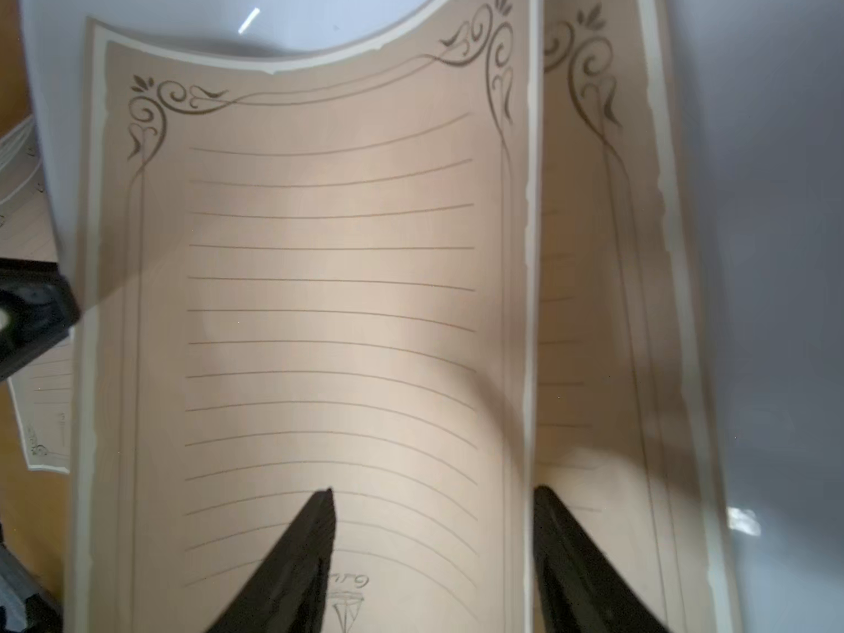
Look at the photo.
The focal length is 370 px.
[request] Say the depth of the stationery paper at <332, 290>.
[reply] 5.7 inches
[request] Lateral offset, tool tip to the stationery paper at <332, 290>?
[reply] left: 1.4 inches
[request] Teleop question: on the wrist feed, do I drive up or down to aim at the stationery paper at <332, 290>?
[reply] up
